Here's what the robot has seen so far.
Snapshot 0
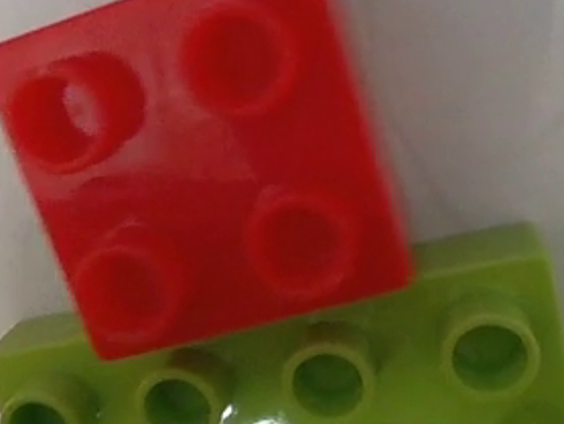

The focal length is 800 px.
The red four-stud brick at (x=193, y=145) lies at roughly 7.0cm from the camera.
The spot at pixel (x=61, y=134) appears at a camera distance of 7.0cm.
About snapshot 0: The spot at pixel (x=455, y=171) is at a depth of 8.6cm.
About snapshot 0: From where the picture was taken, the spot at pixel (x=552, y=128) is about 8.4cm away.
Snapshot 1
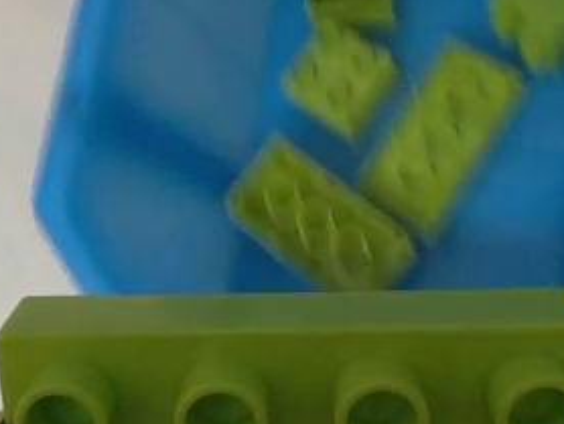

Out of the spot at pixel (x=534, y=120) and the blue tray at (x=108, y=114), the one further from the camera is the spot at pixel (x=534, y=120).
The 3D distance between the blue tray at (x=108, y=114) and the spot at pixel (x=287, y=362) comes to 16.0cm.
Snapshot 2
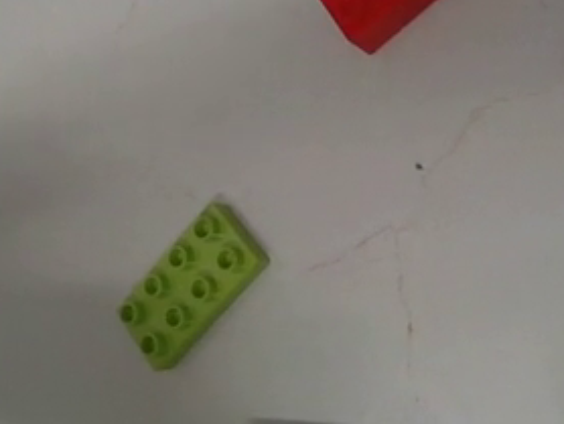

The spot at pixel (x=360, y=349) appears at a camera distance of 28.0cm.
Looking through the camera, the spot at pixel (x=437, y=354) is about 26.6cm away.
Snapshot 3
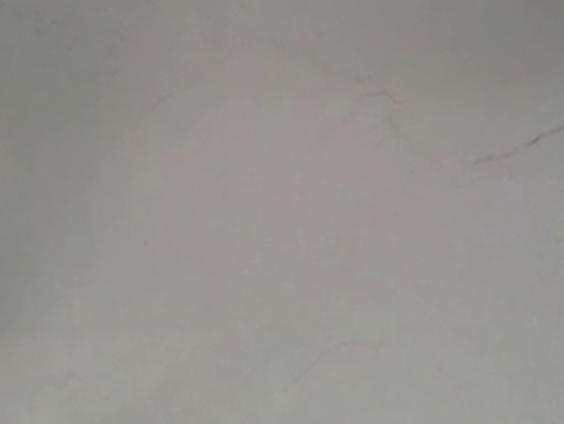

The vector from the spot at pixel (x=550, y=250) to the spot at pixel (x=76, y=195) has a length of 24.6cm.
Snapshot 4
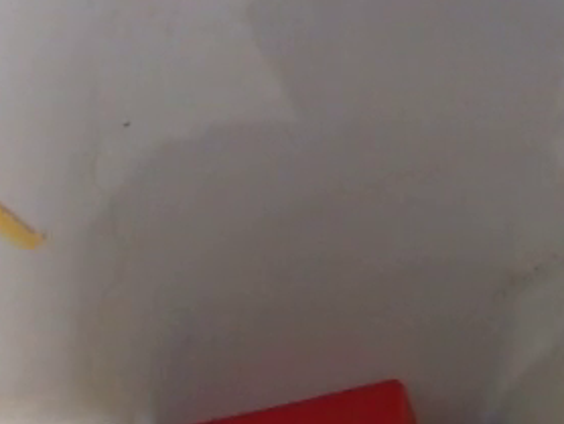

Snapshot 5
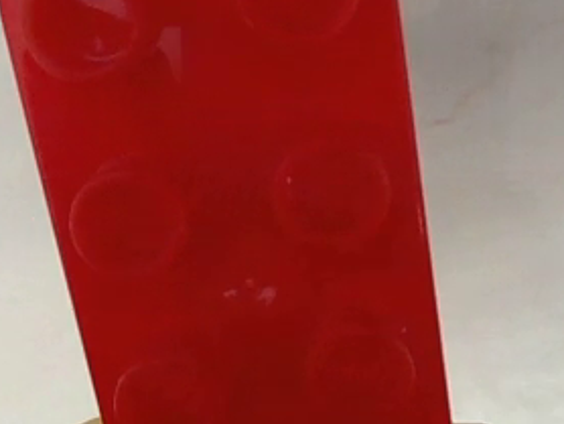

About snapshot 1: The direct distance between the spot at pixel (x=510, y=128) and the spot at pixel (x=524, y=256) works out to 4.6cm.
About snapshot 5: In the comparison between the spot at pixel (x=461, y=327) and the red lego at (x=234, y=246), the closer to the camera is the red lego at (x=234, y=246).
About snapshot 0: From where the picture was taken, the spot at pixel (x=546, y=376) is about 8.2cm away.
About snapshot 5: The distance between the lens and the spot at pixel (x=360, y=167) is 6.2cm.
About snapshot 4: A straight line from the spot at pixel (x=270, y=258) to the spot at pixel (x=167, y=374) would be 2.0cm long.
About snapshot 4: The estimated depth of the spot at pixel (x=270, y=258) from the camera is 8.9cm.
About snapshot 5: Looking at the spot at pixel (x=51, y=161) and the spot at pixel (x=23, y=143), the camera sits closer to the spot at pixel (x=51, y=161).
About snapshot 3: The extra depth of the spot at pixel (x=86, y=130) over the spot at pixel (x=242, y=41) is 5.4cm.
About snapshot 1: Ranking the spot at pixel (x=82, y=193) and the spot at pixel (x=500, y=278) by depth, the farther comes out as the spot at pixel (x=500, y=278).
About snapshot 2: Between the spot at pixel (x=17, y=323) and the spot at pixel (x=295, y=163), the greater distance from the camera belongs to the spot at pixel (x=17, y=323).
